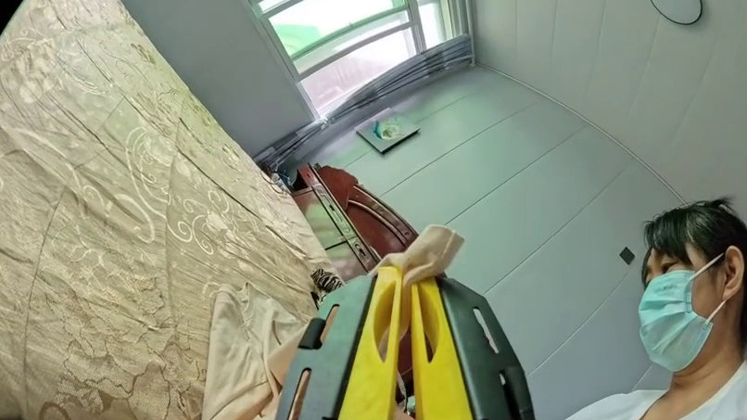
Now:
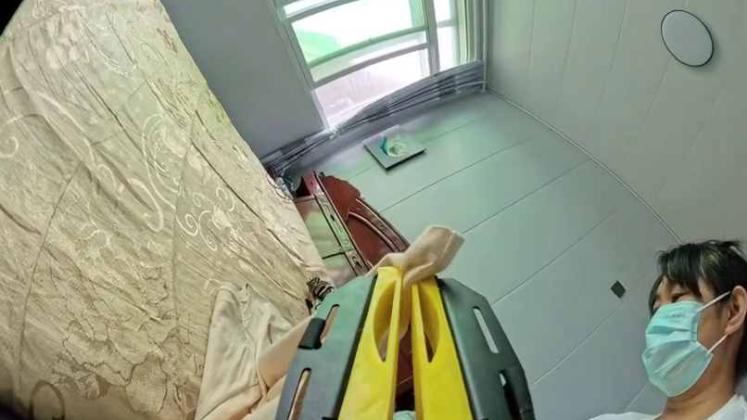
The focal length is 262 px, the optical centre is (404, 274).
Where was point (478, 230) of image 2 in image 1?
[481, 205]
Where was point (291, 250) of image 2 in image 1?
[292, 245]
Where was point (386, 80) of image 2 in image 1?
[373, 63]
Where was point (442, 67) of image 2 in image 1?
[428, 44]
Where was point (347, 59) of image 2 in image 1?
[330, 47]
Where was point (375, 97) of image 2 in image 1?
[363, 82]
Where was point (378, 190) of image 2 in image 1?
[375, 175]
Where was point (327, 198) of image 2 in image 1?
[325, 189]
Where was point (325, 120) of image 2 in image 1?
[315, 110]
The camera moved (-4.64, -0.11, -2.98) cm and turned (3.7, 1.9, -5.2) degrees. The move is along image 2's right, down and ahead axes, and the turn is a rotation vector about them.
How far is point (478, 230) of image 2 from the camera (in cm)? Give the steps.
In image 1: (481, 205)
Lens distortion: small
Corrected for the turn = (481, 205) rotated by (-3.7, -1.9, 5.2) degrees = (476, 230)
Shift in x = 476 - 478 = -2 px, too small to triangulate
Depth by eye ~ 387.6 cm
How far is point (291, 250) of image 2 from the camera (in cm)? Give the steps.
In image 1: (292, 245)
Lens distortion: small
Corrected for the turn = (292, 245) rotated by (-3.7, -1.9, 5.2) degrees = (285, 251)
Shift in x = 285 - 291 = -6 px, too small to triangulate
Depth by eye ~ 253.2 cm
